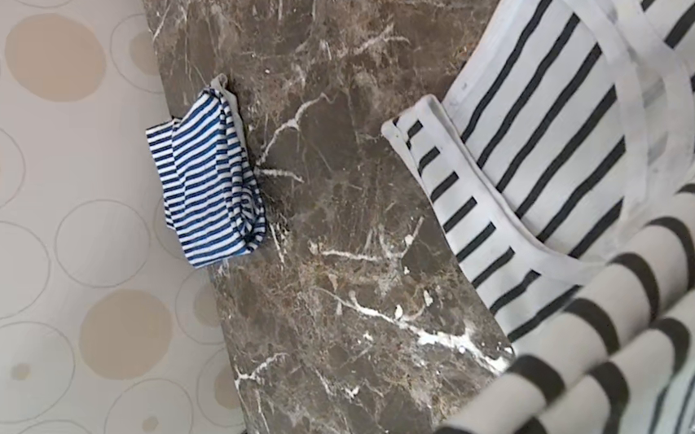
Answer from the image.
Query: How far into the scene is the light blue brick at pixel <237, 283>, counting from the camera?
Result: I can't see the light blue brick here.
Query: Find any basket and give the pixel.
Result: I can't tell, because I don't see any basket.
Query: What distance separates the cloth at pixel <584, 107> from the camera?
Result: around 9.3 inches
